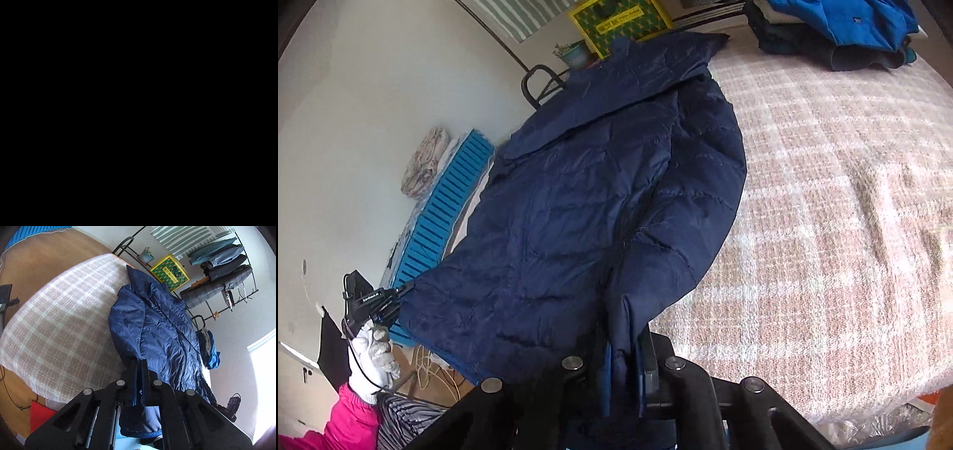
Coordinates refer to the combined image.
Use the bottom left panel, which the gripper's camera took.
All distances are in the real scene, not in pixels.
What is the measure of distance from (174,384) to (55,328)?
0.35 meters

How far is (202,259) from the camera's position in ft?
1.96

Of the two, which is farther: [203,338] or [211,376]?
[211,376]

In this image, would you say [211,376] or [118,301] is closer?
[118,301]

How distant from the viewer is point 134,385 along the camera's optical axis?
0.08m

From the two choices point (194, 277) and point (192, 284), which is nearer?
point (192, 284)

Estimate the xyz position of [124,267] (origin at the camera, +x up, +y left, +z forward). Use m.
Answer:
(0.347, 0.072, 0.463)

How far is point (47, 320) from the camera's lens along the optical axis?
0.16 m

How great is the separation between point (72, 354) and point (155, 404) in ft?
0.57

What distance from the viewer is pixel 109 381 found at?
0.637 ft

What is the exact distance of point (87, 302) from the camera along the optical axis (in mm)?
241

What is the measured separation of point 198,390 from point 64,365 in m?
0.52

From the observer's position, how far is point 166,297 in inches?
21.75

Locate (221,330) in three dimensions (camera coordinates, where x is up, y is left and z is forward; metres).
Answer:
(0.082, -1.387, 1.381)

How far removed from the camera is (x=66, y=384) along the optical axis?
138 millimetres

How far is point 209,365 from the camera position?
679 millimetres

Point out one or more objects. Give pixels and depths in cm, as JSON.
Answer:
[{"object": "yellow box", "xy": [169, 272], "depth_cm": 90.7}, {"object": "large navy quilted jacket", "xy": [158, 329], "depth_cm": 35.2}, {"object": "potted plant", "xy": [146, 256], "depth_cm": 85.2}]

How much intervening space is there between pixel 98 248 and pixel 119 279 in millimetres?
1119
